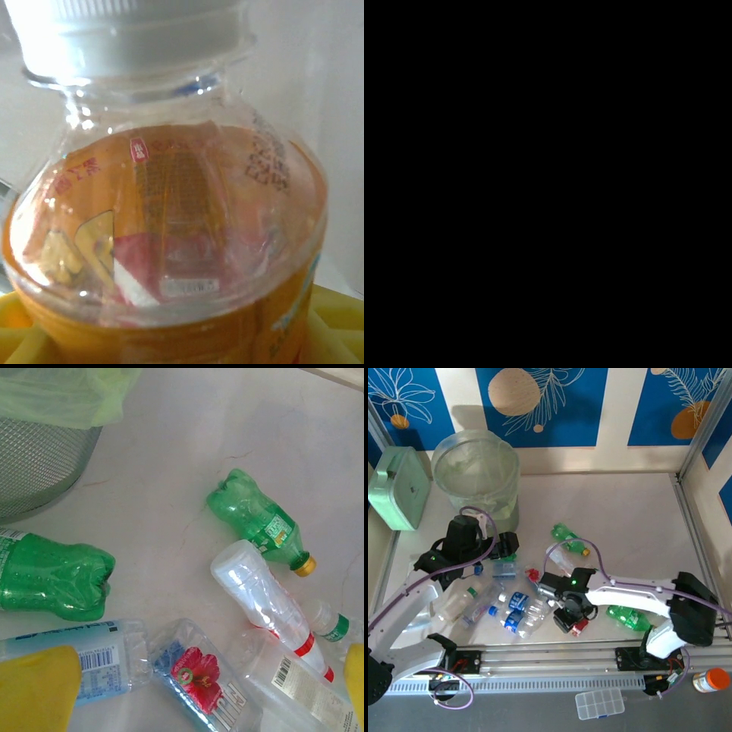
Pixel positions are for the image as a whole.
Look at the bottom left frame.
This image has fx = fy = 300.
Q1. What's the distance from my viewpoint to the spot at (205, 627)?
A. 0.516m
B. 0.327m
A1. B

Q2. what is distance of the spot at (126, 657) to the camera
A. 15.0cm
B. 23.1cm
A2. B

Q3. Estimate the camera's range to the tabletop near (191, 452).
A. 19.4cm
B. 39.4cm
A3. B

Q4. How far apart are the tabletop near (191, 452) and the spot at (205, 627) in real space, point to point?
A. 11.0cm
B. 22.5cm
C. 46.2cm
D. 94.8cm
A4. B

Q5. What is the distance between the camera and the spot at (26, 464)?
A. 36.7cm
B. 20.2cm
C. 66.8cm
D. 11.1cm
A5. B

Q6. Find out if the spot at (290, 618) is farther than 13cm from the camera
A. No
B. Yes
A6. B

